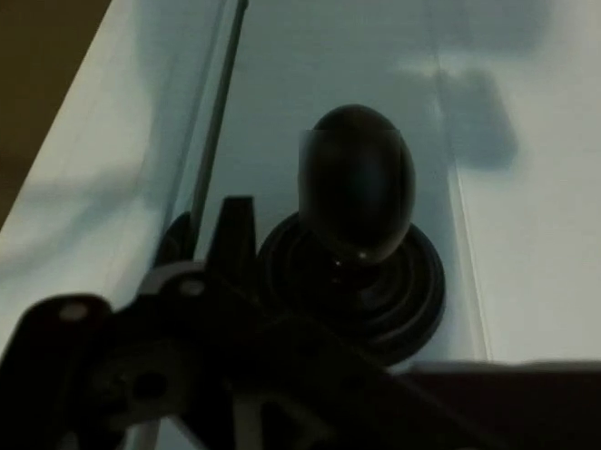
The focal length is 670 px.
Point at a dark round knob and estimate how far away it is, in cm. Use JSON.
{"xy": [356, 170], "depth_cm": 18.4}
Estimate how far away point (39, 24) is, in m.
0.351
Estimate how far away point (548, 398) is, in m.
0.090
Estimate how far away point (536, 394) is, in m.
0.091
